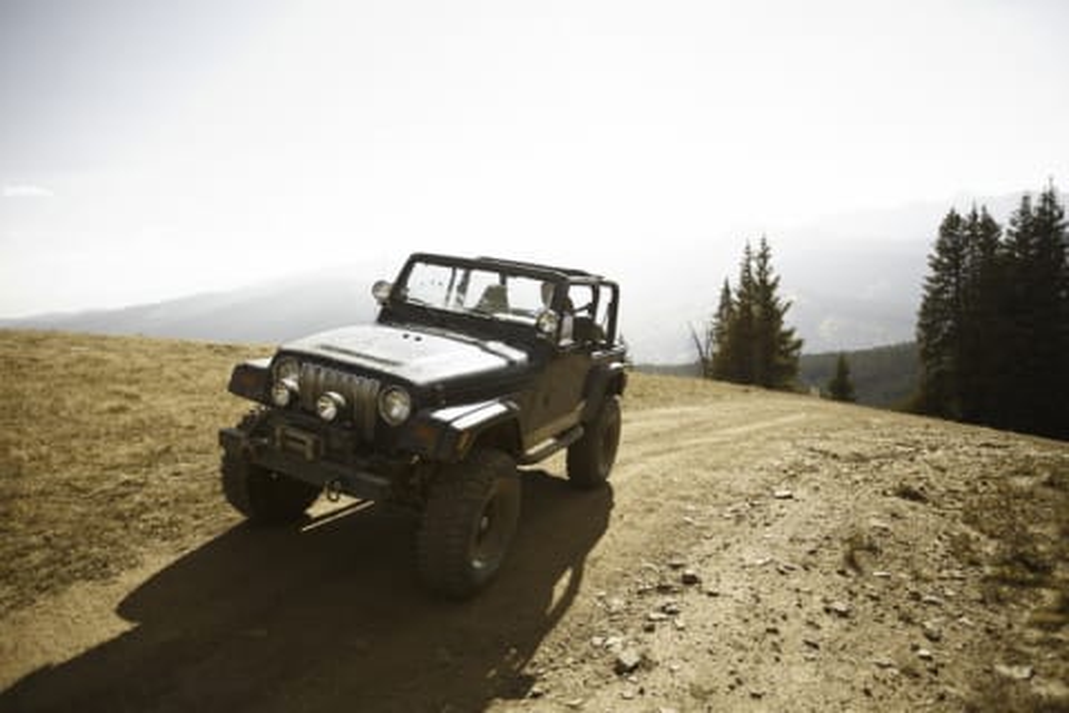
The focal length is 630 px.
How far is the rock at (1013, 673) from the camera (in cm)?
396.9
